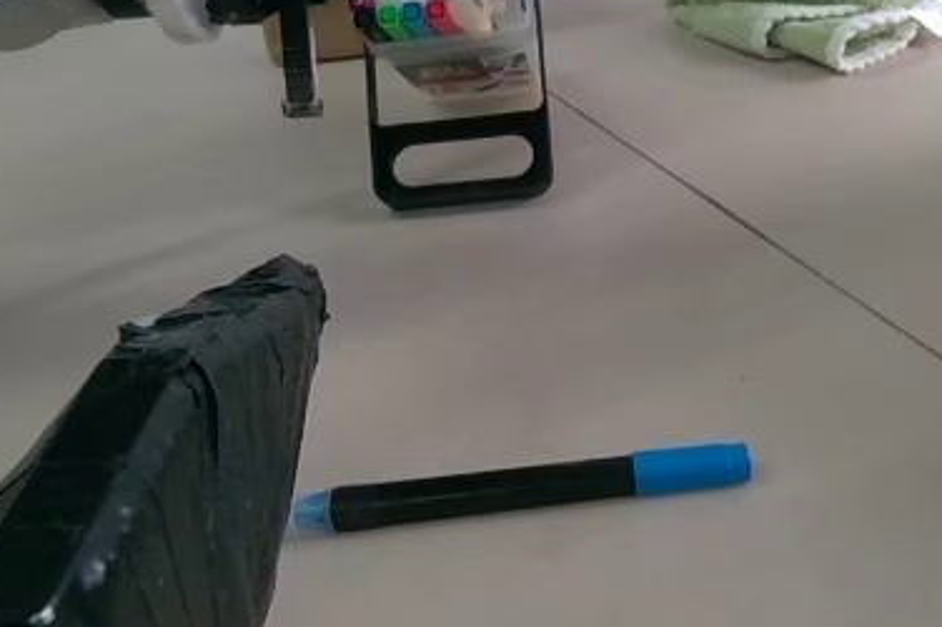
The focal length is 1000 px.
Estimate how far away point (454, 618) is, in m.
0.24
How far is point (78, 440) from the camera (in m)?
0.06
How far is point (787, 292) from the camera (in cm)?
35.6
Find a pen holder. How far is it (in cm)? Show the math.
Location: (477, 79)
Edge pixels: (368, 98), (545, 77)
Size in pixels = sqrt((545 - 368)**2 + (98 - 77)**2) = 178 px
True size ~ 8.2 cm
Depth = focal length * true size / size in pixels = 1000 * 8.2 / 178 = 46.1 cm
